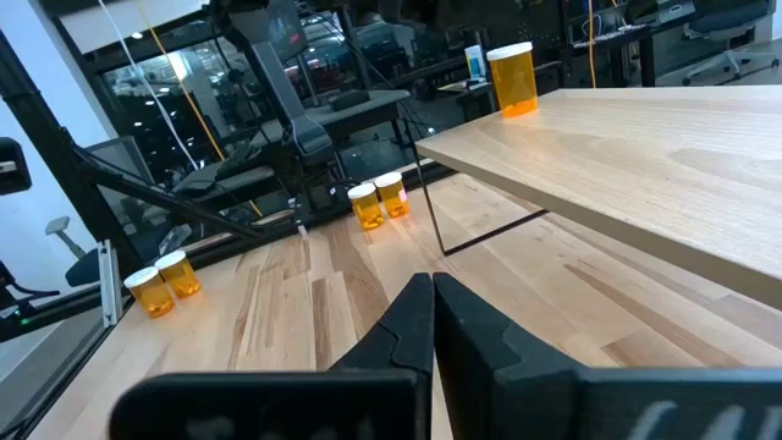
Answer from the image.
Q: In order to align with the white cap located at x=519, y=48, should the arm translate left or right? Tell me briefly.
A: Right!
Q: How much further along its pointing direction must the tool tip go to reach the level of the white cap located at x=519, y=48 (cm)? Tell me briefly.
A: Still 33.7 cm.
Q: Find the gripper-frame vertical offset from the pointing axis to the white cap located at x=519, y=48. (Unit: cm) Tell me briefly.
A: Approximately 7.8 cm up.
